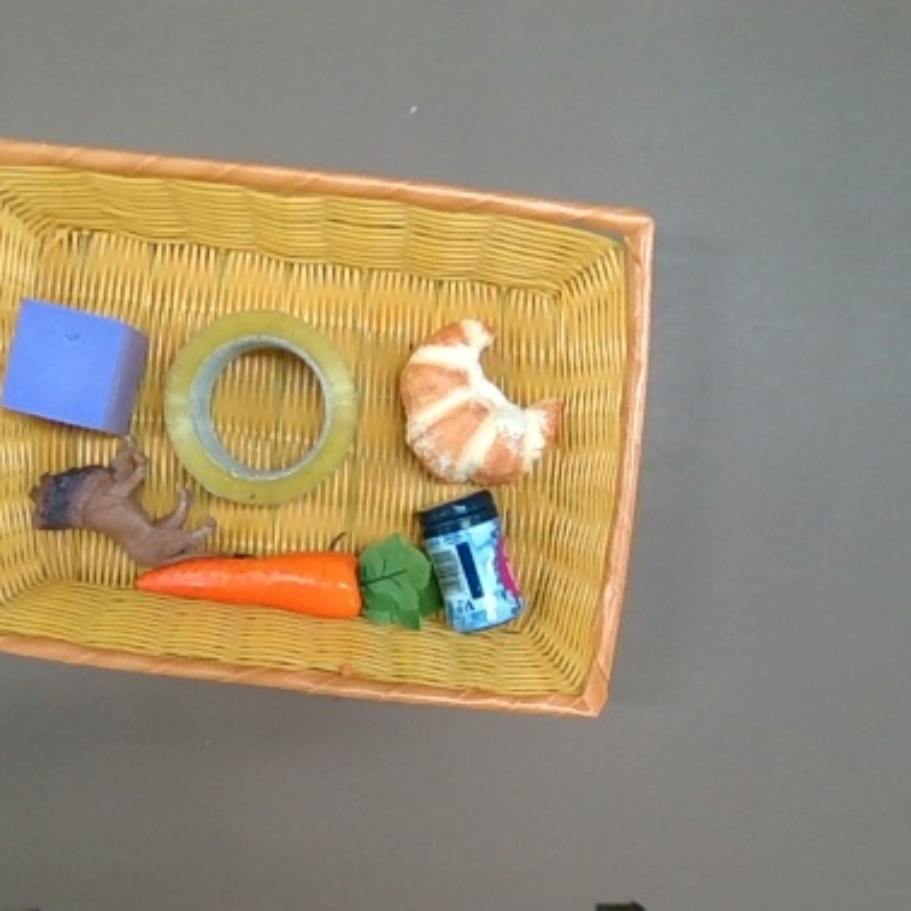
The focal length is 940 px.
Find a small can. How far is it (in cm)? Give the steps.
Position in the image: (463, 531)
Endpoints: (452, 502), (491, 624)
Size in pixels = √((491 − 452)² + (624 − 502)²) = 128 px
Actual size ≈ 7.6 cm
Distance = focal length × actual size ÷ size in pixels = 940 × 7.6 ÷ 128 = 55.8 cm
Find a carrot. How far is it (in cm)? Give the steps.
Position in the image: (314, 579)
Endpoints: (138, 585), (357, 585)
Size in pixels = 357 − 138 = 219 px
Actual size ≈ 13.9 cm
Distance = focal length × actual size ÷ size in pixels = 940 × 13.9 ÷ 219 = 59.7 cm
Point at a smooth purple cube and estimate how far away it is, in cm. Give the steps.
Position in the image: (78, 362)
Endpoints: (9, 351), (138, 382)
Size in pixels = √((138 − 9)² + (382 − 351)²) = 133 px
Actual size ≈ 7.1 cm
Distance = focal length × actual size ÷ size in pixels = 940 × 7.1 ÷ 133 = 50.2 cm
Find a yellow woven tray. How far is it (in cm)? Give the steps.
Position in the image: (165, 242)
Endpoints: (251, 680), (304, 172)
Size in pixels = √((304 − 251)² + (680 − 172)²) = 511 px
Actual size ≈ 28.4 cm
Distance = focal length × actual size ÷ size in pixels = 940 × 28.4 ÷ 511 = 52.2 cm
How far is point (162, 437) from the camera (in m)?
0.584
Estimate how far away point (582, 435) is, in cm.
55.8
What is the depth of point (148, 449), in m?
0.583
